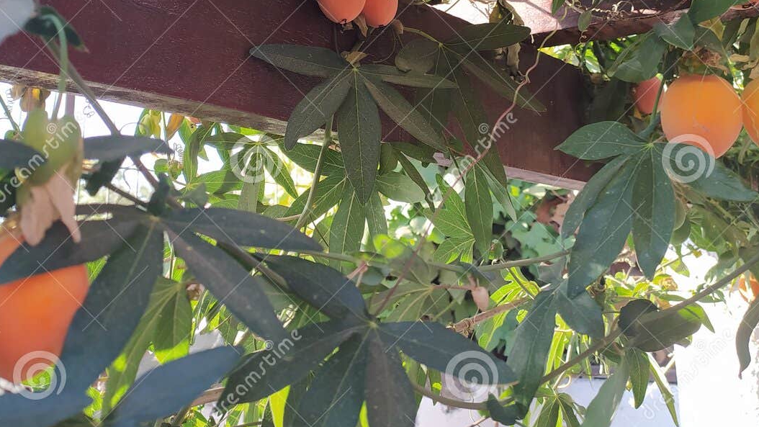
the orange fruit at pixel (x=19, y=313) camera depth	48cm
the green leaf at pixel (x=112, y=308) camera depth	49cm
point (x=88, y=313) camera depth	48cm
